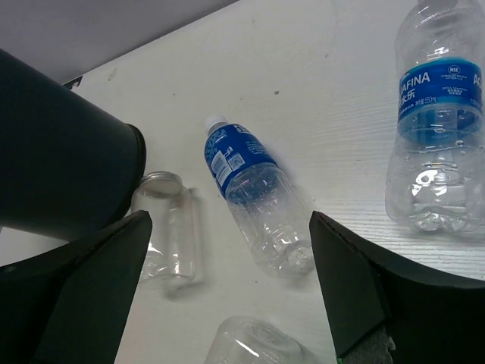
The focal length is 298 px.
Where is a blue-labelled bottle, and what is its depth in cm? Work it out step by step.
Pixel: (250, 193)
Opposite edges: (231, 212), (291, 182)
Apparent size = √((291 - 231)² + (212 - 182)²) = 67 px
Physical size ≈ 7.1 cm
Distance = focal length · physical size / apparent size = 298 · 7.1 / 67 = 31.6 cm
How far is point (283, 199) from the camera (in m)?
0.294
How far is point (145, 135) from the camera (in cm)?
50.9
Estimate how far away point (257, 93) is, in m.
0.399
